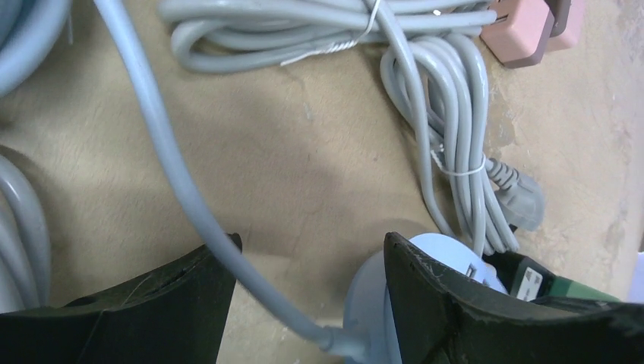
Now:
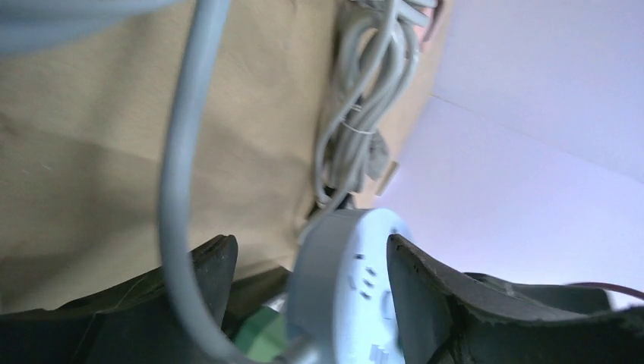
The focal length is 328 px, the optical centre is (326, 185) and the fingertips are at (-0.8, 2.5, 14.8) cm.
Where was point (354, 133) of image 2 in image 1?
[458, 178]
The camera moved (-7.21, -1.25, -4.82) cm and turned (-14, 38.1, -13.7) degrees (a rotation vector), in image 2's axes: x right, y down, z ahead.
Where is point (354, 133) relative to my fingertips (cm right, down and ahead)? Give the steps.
In image 1: (458, 178)
Lens distortion: small
Without the rotation = (458, 178) rotated by (14, -38.1, 13.7) degrees = (240, 100)
Shift in x = 240 - 354 = -114 px
Pixels from centre = 240 - 326 = -86 px
Depth = (focal length * move right - pixels from centre * move ahead) / shift = (328 * (-7.21) - (-86) * (-4.82)) / (-114) = (-2364.88 - 414.52) / (-114) = -2779.4 / (-114) = 24.4 cm
Right of the camera = (x - centre x) * depth / focal length = (354 - 326) * 24.4 / 328 = 2.1 cm
Down from the camera = (y - centre y) * depth / focal length = (133 - 185) * 24.4 / 328 = -3.9 cm
Offset = (right, down, depth) - fingertips = (2.1, -3.9, 24.4) - (-0.8, 2.5, 14.8) = (2.9, -6.4, 9.6) cm
Between the fingers? no
